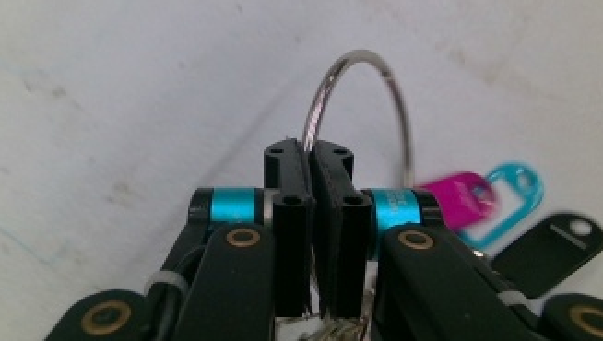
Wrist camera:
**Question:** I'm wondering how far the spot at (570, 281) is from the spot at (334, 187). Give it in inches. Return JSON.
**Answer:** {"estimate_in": 5.7}

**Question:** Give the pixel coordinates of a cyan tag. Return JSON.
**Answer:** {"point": [515, 196]}

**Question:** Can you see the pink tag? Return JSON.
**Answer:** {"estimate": true}

